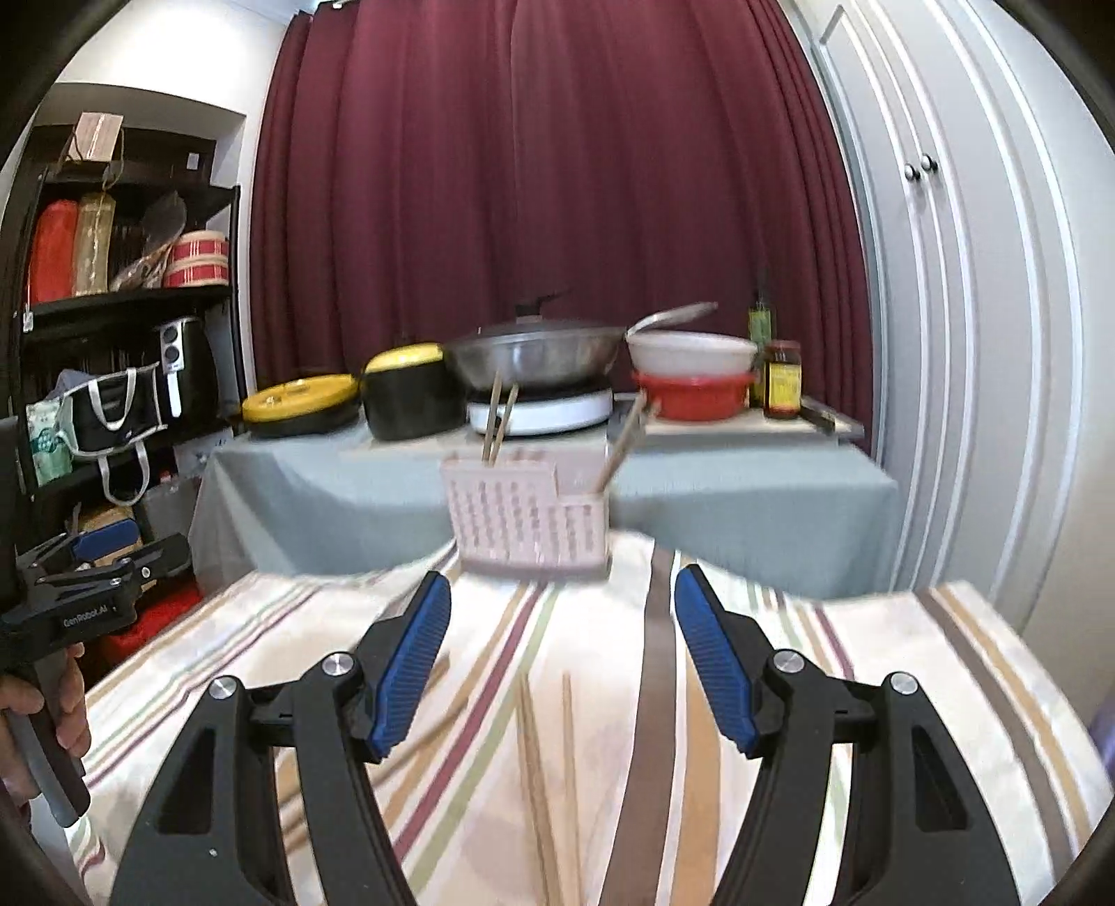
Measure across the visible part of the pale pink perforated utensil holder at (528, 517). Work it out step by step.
Physical size ≈ 18.4 cm
Edges: (450, 516), (608, 513)
Size in pixels = √((608 - 450)² + (516 - 513)²) = 158 px
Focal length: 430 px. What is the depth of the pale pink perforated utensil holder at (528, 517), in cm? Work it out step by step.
Distance = focal length · physical size / size in pixels = 430 · 18.4 / 158 = 50.1 cm
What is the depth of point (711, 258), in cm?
91.2
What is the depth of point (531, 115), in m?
0.81
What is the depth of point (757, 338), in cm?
67.1
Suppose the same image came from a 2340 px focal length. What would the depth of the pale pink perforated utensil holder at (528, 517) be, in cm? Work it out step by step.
Distance = focal length · physical size / size in pixels = 2340 · 18.4 / 158 = 272.5 cm
